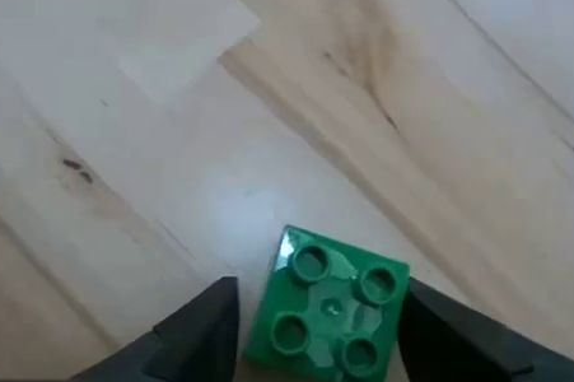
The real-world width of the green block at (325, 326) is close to 31 mm.
